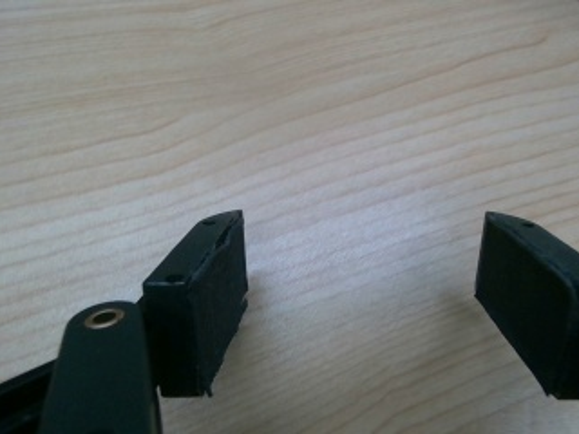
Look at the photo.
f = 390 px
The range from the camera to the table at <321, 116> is 145mm.
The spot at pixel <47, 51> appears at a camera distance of 164mm.
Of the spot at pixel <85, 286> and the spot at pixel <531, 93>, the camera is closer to the spot at pixel <85, 286>.
